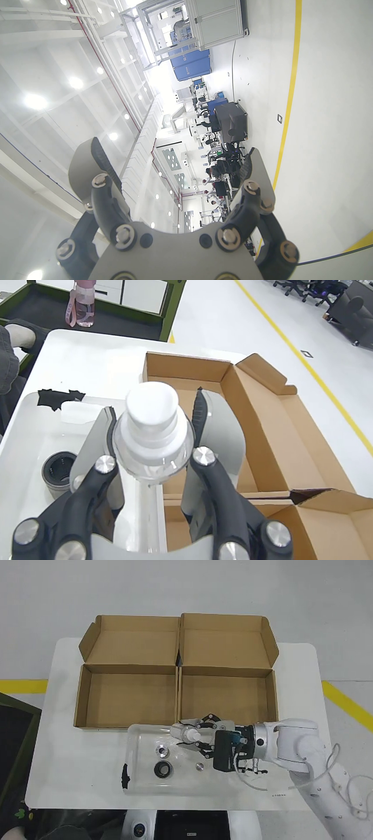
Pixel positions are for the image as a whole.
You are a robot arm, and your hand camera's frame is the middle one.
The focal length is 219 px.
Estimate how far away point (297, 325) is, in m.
2.813
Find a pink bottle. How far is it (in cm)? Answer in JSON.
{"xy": [83, 297], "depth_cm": 86.0}
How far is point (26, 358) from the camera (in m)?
0.711
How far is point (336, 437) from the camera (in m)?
1.501
